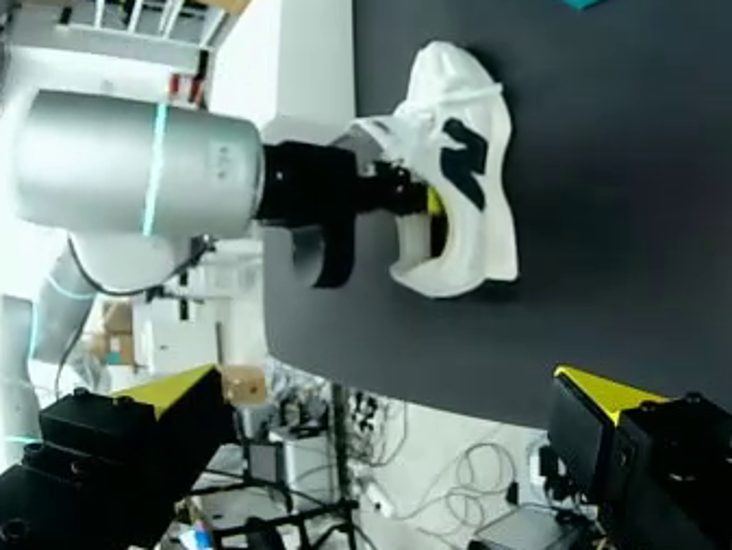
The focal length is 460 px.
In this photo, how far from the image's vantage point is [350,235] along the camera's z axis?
1.220 ft

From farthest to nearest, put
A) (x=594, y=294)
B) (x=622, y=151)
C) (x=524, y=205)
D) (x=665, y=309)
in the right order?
(x=524, y=205) → (x=594, y=294) → (x=622, y=151) → (x=665, y=309)

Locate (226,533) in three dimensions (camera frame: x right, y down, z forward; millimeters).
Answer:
(-603, 1133, 1705)

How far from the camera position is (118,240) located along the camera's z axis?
1.077 ft

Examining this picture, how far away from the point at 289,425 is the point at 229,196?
2169 mm

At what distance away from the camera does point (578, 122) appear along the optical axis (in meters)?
0.38

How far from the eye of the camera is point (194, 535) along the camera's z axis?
172.5 centimetres

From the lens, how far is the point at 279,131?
0.69 m

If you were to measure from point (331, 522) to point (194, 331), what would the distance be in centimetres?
215.5

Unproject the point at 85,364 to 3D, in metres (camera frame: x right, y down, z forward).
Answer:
(-1.052, 0.367, 1.487)

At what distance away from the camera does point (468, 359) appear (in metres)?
0.51

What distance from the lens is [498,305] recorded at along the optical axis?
1.557ft

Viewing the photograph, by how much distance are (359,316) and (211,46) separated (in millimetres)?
4934

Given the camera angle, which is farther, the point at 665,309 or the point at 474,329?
the point at 474,329

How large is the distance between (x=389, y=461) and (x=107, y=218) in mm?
1854

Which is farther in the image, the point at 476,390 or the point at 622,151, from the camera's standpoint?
the point at 476,390

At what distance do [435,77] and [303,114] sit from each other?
25.2 centimetres

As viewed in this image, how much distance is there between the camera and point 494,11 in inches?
17.97

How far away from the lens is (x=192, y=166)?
0.950 feet

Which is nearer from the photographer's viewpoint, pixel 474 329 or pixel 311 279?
pixel 311 279

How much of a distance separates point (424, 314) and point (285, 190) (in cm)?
29.0

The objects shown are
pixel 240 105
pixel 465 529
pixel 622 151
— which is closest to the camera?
pixel 622 151

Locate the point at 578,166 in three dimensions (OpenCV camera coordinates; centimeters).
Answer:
(19.7, -9.7, 38.6)
